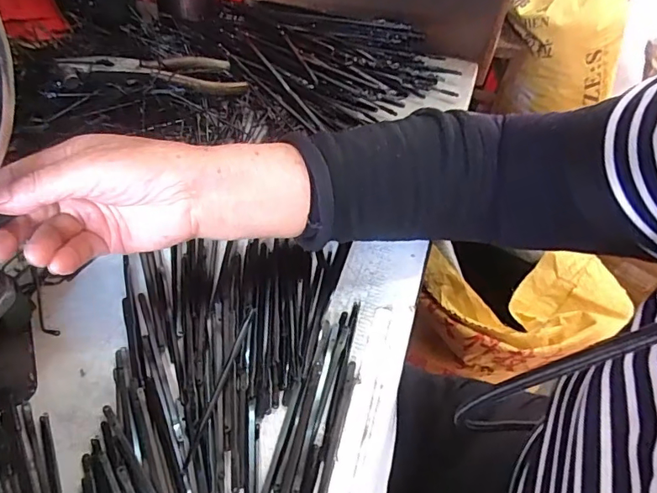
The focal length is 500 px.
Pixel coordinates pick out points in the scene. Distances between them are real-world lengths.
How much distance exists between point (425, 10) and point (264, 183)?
387mm

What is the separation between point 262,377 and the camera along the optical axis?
268 millimetres

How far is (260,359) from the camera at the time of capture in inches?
10.78

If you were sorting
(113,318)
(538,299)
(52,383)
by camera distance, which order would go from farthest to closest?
(538,299) → (113,318) → (52,383)

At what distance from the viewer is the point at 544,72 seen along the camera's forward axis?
4.975ft

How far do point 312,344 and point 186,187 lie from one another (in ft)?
0.372

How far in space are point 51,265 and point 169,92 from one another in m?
0.206

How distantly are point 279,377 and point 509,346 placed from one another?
452mm

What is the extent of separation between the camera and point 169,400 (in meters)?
0.256

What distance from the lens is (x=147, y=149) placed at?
0.253 metres

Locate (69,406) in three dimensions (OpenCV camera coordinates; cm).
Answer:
(-13.8, 8.5, 24.9)

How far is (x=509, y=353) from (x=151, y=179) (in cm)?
52.9

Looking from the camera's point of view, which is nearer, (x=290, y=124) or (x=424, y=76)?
(x=290, y=124)

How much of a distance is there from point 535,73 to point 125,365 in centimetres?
155.9

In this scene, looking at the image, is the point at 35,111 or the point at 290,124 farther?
the point at 290,124

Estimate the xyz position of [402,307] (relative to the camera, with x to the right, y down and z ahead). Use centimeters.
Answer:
(4.4, 3.8, 31.9)

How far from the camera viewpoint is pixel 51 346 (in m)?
0.271

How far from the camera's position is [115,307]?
29.2 cm

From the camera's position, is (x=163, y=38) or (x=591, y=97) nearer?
(x=163, y=38)

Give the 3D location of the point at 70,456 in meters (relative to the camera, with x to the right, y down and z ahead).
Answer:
(-0.128, 0.104, 0.231)

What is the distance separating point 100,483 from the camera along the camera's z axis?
0.726ft

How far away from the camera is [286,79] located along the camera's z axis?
46.5 cm

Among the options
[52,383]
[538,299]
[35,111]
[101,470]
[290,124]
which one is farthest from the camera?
[538,299]
